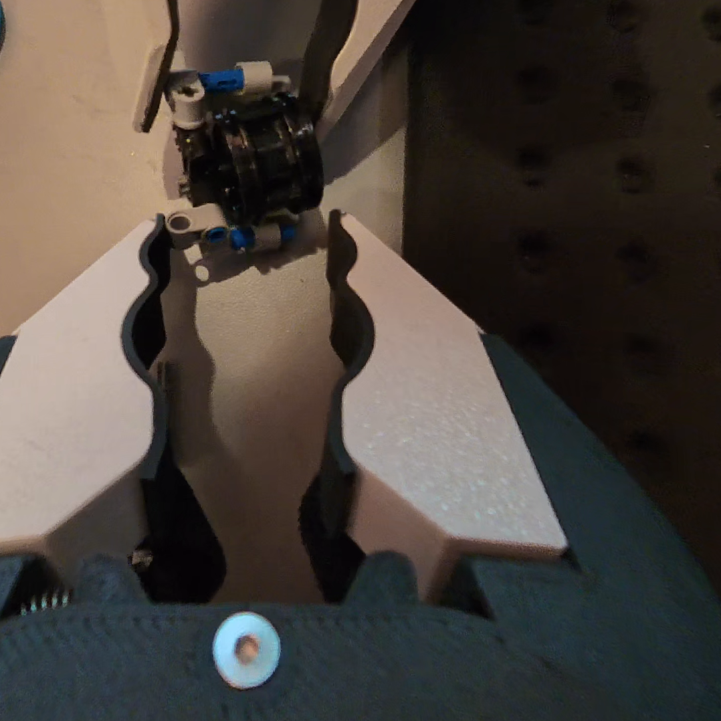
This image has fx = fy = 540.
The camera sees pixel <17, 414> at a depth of 0.071 m.
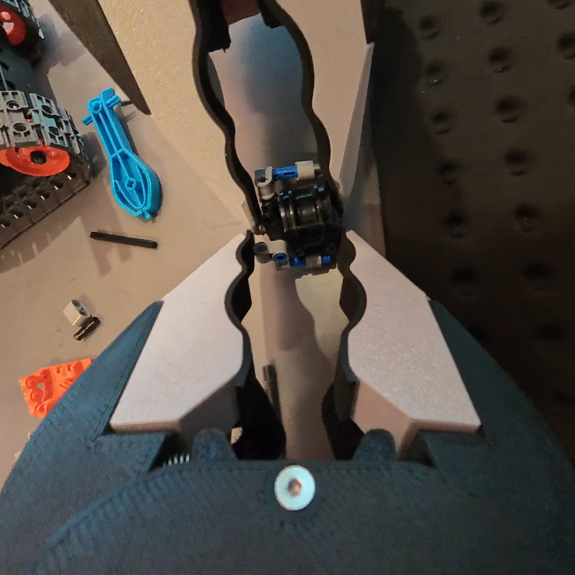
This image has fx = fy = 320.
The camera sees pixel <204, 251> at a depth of 0.177 m.
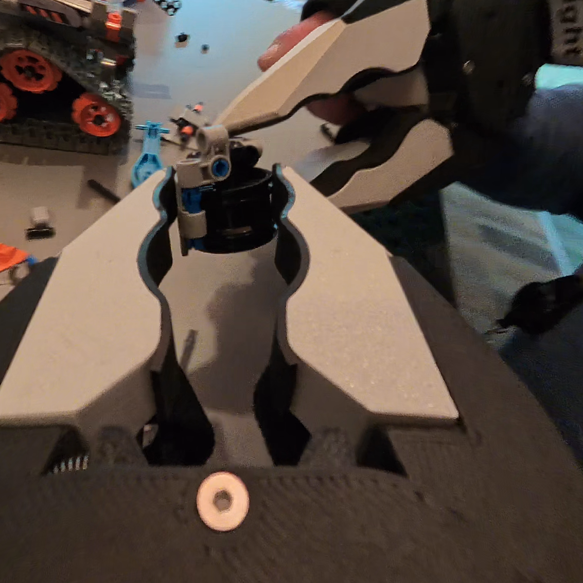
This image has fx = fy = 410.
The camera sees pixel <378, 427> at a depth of 0.069 m.
